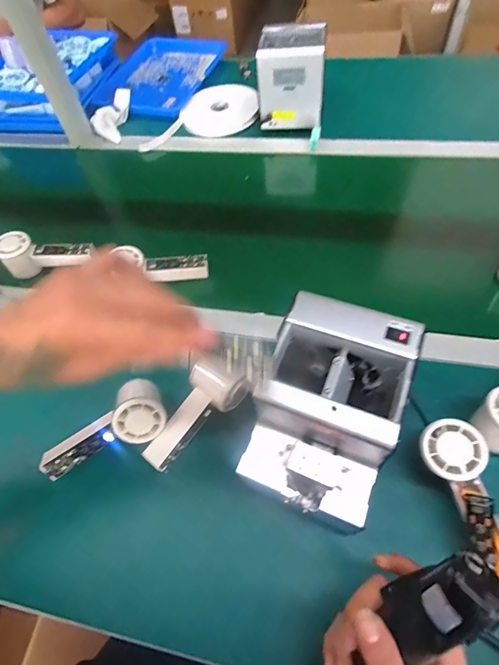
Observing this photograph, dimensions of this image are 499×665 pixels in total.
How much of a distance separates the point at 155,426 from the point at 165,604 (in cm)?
19.7

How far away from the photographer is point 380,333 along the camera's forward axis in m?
0.340

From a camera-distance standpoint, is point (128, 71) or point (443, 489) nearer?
point (443, 489)

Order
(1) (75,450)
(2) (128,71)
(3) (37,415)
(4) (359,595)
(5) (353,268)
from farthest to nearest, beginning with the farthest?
(2) (128,71) → (5) (353,268) → (3) (37,415) → (1) (75,450) → (4) (359,595)

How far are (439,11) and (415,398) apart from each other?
2623 mm

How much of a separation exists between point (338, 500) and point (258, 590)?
16.4 centimetres

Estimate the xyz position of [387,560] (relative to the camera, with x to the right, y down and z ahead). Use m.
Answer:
(0.100, 0.165, 0.269)

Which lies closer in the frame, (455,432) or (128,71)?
(455,432)

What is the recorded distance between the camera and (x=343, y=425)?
0.304 m

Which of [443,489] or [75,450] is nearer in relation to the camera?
[443,489]

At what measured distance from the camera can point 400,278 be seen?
60.7 centimetres

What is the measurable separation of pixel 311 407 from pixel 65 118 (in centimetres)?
87.9

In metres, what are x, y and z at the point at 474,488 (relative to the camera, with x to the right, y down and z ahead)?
(0.217, 0.150, 0.359)

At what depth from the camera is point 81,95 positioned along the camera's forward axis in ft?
3.003

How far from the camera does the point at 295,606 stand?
38.6cm

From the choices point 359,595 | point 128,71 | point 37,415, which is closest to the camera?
point 359,595

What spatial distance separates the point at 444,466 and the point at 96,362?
32.9 centimetres

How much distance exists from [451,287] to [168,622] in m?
0.587

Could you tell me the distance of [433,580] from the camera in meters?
0.234

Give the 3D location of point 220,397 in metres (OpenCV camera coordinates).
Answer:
(-0.035, 0.076, 0.437)

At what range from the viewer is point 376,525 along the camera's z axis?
38.6 cm

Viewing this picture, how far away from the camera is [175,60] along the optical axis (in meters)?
1.041

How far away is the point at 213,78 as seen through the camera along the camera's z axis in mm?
963
